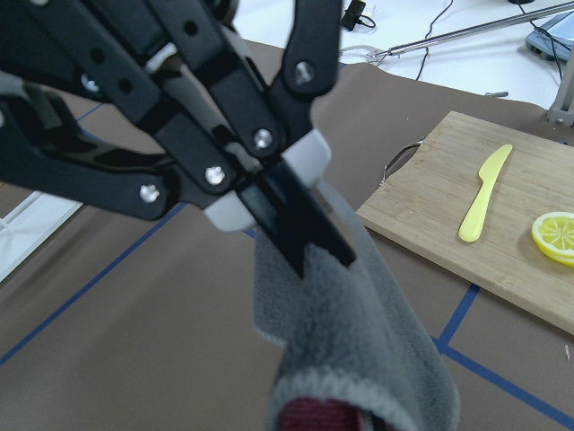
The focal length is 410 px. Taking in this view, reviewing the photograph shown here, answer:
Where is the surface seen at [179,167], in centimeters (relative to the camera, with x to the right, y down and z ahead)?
(-3.2, -1.4, 12.4)

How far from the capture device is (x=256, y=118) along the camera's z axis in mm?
115

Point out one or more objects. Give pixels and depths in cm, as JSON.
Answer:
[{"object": "cloth", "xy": [350, 351], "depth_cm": 10.6}]

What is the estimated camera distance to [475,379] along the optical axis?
0.382m

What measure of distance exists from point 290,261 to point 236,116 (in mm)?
50

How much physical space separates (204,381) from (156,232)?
0.241m

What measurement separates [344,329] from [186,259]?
46.4 cm

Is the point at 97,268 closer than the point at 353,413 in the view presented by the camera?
No

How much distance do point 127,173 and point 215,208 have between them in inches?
1.09

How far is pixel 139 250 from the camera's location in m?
0.578

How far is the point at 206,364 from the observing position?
44.6 centimetres

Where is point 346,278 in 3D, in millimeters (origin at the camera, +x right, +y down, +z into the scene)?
(18, 20, 127)

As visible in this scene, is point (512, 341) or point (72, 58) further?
point (512, 341)

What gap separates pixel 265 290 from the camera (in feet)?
0.581

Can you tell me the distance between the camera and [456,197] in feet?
1.654

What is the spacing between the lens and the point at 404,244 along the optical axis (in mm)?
486

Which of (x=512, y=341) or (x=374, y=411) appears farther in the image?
(x=512, y=341)

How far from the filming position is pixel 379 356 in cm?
10.8
